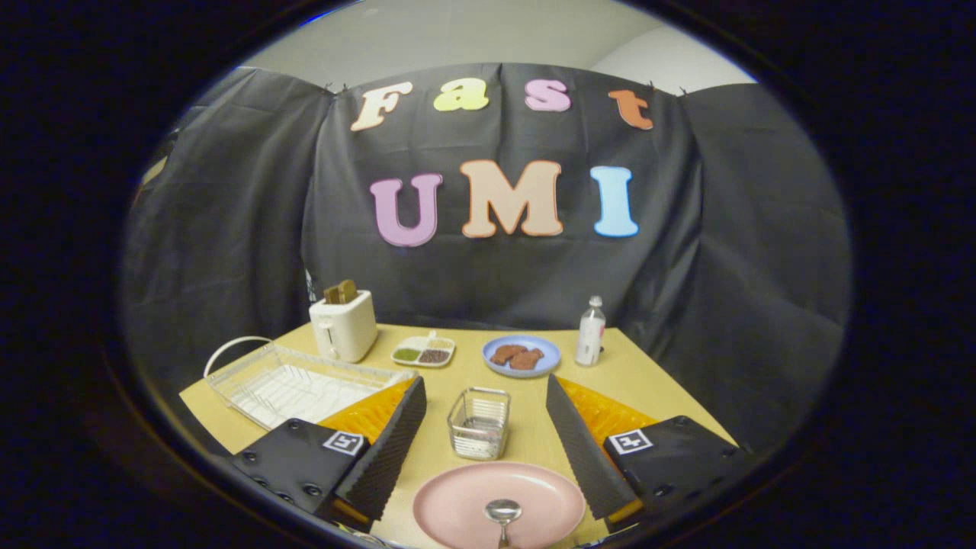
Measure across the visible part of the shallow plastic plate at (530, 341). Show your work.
Physical size: about 20.3 cm
Opposite edges: (483, 356), (560, 356)
Size in pixels = 560 - 483 = 77 px
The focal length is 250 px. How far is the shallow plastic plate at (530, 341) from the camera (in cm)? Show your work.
Distance from the camera = focal length * physical size / size in pixels = 250 * 20.3 / 77 = 65.9 cm
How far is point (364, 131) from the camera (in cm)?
81.2
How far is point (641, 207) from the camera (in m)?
0.767
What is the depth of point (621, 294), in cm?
81.5
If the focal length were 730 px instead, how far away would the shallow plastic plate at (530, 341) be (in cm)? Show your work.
Distance from the camera = focal length * physical size / size in pixels = 730 * 20.3 / 77 = 192.5 cm
